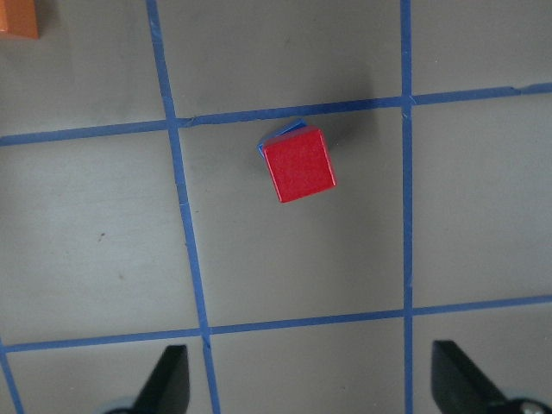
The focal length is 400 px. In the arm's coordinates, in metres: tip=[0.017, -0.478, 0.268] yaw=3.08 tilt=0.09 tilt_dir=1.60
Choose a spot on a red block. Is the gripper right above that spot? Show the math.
Red block: at (296, 155)
Going straight down, the gripper lands at: (287, 209)
Error right in the picture ≈ 0.006 m
Error up in the picture ≈ 0.064 m
Picture right, in the arm's axes = (cos(yaw), sin(yaw)) = (cos(3.08), sin(3.08)) = (-0.998, 0.062)
Picture up, in the arm's axes = (-sin(yaw), cos(yaw)) = (-0.062, -0.998)
Move = error right × picture right + error up × picture up = 0.006 × (-0.998, 0.062) + 0.064 × (-0.062, -0.998) = (-0.010, -0.064) m
New position = tip + move = (0.017, -0.478) + (-0.010, -0.064) = (0.007, -0.542) m
Distance to move = √((-0.010)² + (-0.064)²) = 0.065 m
Lined up (within 0.02 m)? 0.065 ≥ 0.02, so no
